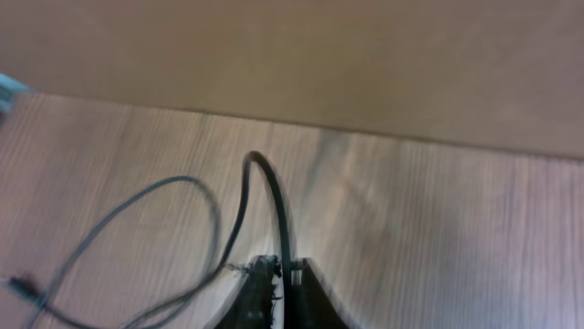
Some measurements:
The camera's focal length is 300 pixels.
z offset the surface at (371,226) from the surface at (192,56)	4.1 cm
z offset the surface at (53,122) from the surface at (313,227)	8.1 cm
z offset the surface at (387,122) from the surface at (400,43)	8.7 cm
dist the surface at (387,122) to the surface at (371,226)	8.6 cm
the surface at (443,222) depth (from camera)	23.7 cm
